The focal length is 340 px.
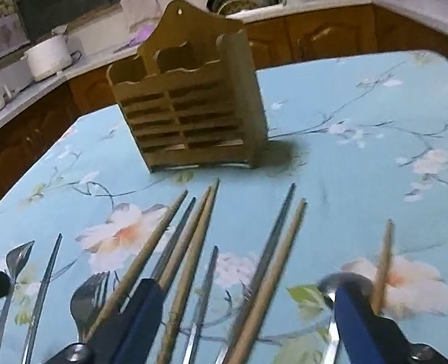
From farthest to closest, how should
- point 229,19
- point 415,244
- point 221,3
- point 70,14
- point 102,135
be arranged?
point 70,14 → point 221,3 → point 102,135 → point 229,19 → point 415,244

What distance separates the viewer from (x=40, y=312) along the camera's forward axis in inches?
10.01

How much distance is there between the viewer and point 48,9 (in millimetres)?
1942

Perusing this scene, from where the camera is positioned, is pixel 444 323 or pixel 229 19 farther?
pixel 229 19

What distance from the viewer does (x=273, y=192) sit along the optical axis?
0.997 ft

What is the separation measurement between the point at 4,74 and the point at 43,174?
1.536 m

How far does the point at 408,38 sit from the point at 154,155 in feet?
2.721

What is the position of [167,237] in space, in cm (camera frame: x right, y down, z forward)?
(-5.0, 4.8, 29.4)

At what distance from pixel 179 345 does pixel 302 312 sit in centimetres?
8.0

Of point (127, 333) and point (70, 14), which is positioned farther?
point (70, 14)

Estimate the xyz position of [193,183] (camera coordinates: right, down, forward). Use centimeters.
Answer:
(-3.2, 0.1, 35.9)

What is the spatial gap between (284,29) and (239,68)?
3.481 ft

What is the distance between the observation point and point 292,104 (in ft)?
1.517

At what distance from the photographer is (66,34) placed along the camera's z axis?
1.905m

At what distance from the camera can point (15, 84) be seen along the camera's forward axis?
1.660 meters

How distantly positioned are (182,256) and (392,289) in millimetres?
161

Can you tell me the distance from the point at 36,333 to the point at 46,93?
4.616ft

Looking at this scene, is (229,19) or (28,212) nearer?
(229,19)

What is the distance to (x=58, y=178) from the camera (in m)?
0.490

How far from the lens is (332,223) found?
24.8 cm

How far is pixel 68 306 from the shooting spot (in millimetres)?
252

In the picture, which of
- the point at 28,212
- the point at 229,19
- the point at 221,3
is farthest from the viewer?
the point at 221,3

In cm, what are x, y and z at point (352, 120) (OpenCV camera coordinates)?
(15.0, -7.4, 37.6)
